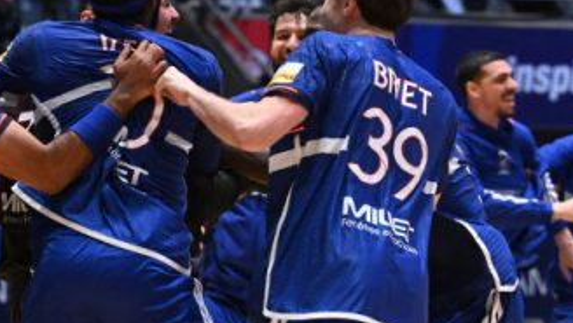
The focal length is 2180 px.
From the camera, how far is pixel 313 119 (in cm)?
585

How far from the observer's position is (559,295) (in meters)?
10.7

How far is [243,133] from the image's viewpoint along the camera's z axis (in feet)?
18.3

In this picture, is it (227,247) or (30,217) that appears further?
(227,247)

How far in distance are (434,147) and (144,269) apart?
87 centimetres

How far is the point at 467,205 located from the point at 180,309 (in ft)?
4.59

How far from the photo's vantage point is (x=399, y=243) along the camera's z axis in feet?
19.2

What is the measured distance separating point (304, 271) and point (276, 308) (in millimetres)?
125

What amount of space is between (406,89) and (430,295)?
4.39 ft

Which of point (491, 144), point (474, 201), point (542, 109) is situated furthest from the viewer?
point (542, 109)

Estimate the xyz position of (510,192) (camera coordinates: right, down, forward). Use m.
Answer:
(1.02, 0.14, 9.88)

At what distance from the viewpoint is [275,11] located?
788 centimetres

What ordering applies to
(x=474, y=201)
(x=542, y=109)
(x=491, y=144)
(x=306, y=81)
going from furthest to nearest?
(x=542, y=109) > (x=491, y=144) > (x=474, y=201) > (x=306, y=81)

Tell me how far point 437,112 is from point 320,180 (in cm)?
44

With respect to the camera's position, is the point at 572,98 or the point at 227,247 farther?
the point at 572,98

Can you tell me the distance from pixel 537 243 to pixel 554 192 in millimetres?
413

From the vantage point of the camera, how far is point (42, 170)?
594 cm

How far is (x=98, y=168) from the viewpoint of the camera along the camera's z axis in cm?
605

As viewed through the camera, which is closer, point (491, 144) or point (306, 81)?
point (306, 81)

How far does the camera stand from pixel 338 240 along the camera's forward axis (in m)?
5.75

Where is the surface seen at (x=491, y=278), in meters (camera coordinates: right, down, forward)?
(0.67, 0.38, 7.10)

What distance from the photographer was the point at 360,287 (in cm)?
573

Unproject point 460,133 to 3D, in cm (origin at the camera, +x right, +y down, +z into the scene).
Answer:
(78, -13, 983)
